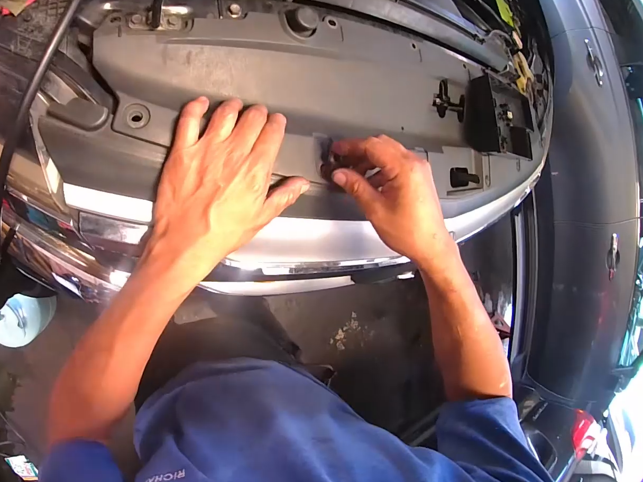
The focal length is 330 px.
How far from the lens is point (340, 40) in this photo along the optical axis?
32.2 centimetres

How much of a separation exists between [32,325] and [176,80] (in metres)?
0.90

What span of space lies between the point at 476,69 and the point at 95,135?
589 millimetres

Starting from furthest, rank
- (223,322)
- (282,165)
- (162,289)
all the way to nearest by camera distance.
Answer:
(223,322) → (282,165) → (162,289)

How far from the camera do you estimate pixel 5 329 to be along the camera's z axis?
1.808 feet

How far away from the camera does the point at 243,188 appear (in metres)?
0.24

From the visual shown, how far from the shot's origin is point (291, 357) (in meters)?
0.54

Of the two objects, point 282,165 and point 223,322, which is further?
point 223,322

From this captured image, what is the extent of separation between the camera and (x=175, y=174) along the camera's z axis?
0.22 metres

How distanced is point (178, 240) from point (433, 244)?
0.713 feet

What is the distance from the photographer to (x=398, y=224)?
28.0 cm

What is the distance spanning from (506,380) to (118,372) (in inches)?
15.85

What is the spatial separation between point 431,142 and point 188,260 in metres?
0.40

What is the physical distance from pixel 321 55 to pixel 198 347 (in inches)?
19.65

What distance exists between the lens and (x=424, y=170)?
10.76 inches

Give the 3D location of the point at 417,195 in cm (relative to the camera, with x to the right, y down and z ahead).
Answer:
(8.4, -3.8, 26.8)

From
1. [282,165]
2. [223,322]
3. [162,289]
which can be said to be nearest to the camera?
[162,289]

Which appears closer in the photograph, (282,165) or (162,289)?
(162,289)

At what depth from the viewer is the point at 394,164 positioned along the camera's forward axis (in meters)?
0.27

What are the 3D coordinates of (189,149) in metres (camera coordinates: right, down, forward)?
(-0.098, -0.070, 0.224)

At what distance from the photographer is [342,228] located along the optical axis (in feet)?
1.41

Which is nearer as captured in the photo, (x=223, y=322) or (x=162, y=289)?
(x=162, y=289)

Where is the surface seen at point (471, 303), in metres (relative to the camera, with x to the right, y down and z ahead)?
(0.154, 0.060, 0.299)
